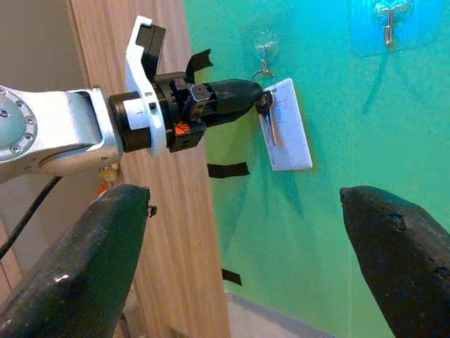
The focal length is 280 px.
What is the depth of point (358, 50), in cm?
22.1
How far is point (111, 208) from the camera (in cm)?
7.6
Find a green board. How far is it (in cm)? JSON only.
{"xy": [375, 110], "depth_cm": 22.5}
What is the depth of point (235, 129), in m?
0.314
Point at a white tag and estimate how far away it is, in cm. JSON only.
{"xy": [290, 155], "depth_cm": 27.6}
